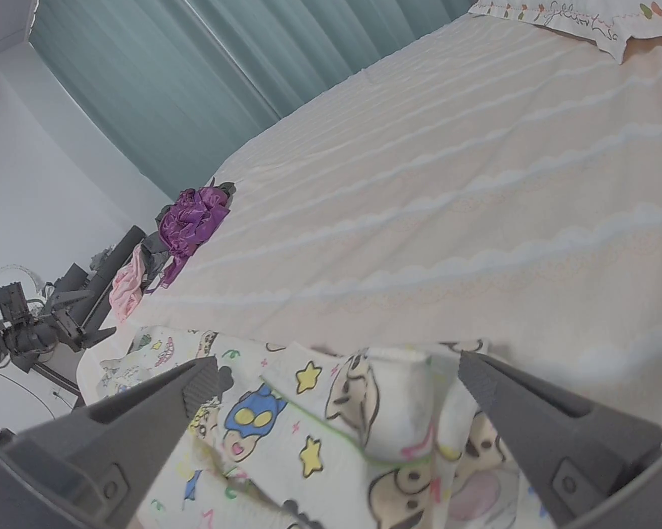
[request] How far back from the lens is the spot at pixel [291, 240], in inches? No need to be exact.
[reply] around 13 inches
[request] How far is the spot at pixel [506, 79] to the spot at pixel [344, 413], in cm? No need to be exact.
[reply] around 42 centimeters
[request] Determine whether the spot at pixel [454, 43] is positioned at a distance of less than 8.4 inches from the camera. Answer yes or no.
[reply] no
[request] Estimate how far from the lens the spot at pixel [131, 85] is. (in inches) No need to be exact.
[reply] around 55 inches
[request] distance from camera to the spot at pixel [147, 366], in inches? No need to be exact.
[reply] around 13 inches
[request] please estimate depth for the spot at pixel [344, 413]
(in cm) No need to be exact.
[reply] around 12 centimeters
